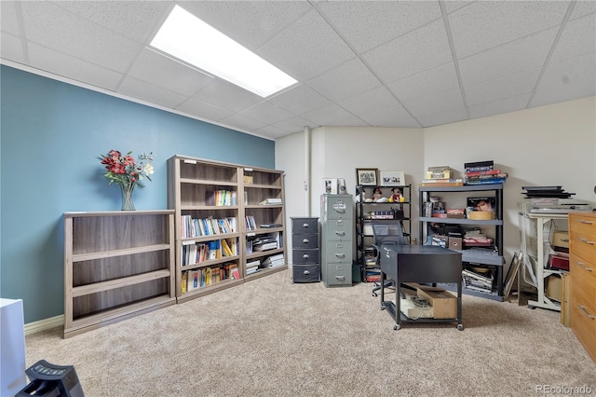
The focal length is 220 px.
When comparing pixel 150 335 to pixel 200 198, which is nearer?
pixel 150 335

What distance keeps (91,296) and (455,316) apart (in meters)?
3.67

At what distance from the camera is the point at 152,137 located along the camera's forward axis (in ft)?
9.12

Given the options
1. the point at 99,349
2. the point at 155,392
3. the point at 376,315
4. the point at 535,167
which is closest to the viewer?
the point at 155,392

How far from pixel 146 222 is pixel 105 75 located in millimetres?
1577

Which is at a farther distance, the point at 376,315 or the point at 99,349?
the point at 376,315

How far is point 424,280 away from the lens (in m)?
2.03

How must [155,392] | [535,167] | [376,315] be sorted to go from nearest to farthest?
[155,392]
[376,315]
[535,167]

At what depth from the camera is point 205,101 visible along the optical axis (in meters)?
2.72

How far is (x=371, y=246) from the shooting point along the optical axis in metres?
3.51

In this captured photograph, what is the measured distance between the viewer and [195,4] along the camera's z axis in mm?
1387

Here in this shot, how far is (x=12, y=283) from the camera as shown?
1.94 metres

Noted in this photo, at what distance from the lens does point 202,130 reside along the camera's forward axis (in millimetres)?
3271

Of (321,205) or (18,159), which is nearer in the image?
(18,159)

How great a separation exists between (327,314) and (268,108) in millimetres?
2615

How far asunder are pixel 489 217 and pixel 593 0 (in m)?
2.13

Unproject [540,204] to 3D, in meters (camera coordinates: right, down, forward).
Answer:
(2.70, 0.07, 2.44)

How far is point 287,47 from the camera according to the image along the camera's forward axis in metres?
1.77

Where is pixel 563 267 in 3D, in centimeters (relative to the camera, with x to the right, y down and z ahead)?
(273, 71, 226)

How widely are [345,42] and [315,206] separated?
8.12ft

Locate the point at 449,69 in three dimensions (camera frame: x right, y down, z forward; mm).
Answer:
(1419, -1209, 2061)

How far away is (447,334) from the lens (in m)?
1.96

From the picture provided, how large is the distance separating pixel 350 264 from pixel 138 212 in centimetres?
270
